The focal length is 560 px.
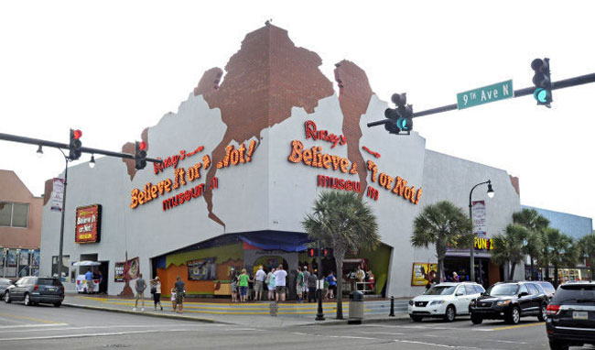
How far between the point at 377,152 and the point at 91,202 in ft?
70.1

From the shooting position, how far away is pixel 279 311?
25062 mm

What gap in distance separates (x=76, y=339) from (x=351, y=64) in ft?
73.9

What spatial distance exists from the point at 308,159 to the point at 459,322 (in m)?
10.9

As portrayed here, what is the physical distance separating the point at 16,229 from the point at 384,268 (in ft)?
130

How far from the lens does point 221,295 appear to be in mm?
30688

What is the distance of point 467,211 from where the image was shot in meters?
42.1

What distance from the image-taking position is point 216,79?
31.3m

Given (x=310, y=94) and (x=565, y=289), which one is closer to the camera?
(x=565, y=289)

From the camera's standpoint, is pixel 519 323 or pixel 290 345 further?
pixel 519 323

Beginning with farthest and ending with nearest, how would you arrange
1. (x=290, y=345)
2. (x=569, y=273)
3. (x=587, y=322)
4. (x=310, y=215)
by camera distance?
(x=569, y=273)
(x=310, y=215)
(x=290, y=345)
(x=587, y=322)

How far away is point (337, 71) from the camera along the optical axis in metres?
31.8

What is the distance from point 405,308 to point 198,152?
14.1 meters

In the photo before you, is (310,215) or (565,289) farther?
(310,215)

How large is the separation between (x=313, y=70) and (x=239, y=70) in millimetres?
3987

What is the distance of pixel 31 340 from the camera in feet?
48.7

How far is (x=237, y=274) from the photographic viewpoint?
29.0m

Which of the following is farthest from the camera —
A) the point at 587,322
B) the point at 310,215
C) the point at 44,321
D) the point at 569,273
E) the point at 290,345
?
the point at 569,273

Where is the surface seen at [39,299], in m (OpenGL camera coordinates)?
(-13.51, -6.50, -29.47)

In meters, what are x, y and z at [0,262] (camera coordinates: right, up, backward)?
(-28.78, -8.47, -54.47)

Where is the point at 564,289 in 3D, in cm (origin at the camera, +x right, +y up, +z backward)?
(604, -260, -1273)

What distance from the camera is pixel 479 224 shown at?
29766mm

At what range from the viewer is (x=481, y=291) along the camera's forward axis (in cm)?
2548
